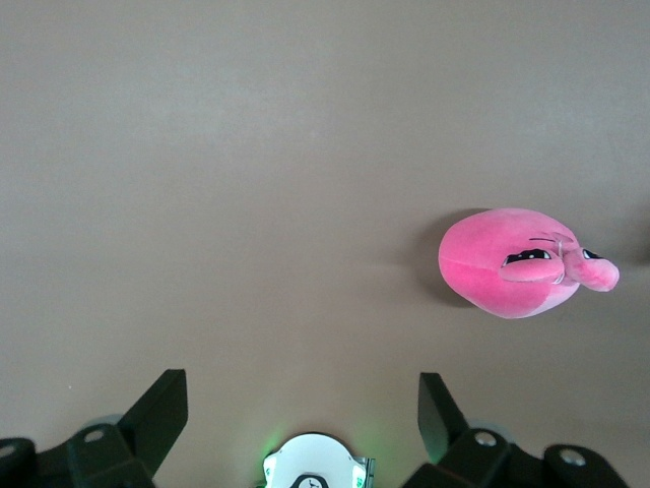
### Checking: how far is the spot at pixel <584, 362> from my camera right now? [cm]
62.1 centimetres

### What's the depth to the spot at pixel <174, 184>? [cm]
61.2 centimetres

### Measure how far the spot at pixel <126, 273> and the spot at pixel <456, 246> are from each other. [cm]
52.4 centimetres

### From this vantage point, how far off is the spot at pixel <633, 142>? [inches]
21.6 inches

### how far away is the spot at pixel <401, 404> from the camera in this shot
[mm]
661 millimetres

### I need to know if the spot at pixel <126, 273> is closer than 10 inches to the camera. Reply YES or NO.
NO

